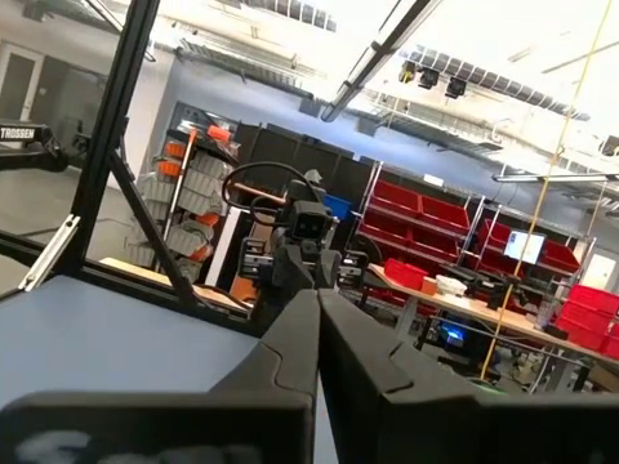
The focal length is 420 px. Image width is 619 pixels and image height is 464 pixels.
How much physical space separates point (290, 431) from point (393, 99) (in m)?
4.323

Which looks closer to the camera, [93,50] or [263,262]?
[263,262]

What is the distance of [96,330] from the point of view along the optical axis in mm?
536

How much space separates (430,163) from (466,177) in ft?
1.275

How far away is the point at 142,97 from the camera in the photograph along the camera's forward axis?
423.8cm

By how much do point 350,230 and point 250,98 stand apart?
5.764 feet

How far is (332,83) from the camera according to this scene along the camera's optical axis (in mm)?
4095

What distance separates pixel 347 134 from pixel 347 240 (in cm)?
120.3

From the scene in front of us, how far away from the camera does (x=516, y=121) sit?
3873 mm

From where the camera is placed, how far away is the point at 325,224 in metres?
0.600

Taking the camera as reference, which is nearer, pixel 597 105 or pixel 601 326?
pixel 601 326

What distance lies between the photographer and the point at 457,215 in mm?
3949

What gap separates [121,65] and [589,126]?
407.0 cm

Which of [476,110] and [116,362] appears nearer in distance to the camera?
[116,362]

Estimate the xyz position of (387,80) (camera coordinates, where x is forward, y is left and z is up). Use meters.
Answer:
(3.930, -0.711, 1.399)

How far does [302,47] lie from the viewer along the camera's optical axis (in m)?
3.826

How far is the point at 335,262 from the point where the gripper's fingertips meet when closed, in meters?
0.477

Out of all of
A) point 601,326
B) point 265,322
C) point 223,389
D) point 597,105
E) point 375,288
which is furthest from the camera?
point 597,105

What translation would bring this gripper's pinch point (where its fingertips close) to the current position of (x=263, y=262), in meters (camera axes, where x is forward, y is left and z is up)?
(0.462, 0.065, -0.023)

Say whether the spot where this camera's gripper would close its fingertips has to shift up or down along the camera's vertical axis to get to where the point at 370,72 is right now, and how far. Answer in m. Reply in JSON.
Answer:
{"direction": "up", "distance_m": 1.223}

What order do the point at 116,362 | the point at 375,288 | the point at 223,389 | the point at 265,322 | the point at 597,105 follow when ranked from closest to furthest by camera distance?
the point at 223,389
the point at 116,362
the point at 265,322
the point at 375,288
the point at 597,105

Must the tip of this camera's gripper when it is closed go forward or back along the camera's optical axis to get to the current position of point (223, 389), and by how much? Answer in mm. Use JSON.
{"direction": "back", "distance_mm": 53}

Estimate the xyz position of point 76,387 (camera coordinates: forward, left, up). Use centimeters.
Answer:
(41.0, 23.9, -16.0)

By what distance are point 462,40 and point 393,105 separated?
33.58 inches

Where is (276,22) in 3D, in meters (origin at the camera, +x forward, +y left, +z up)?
(3.654, 0.294, 1.840)

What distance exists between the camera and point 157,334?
1.944 ft

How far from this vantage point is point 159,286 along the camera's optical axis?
72.2 centimetres
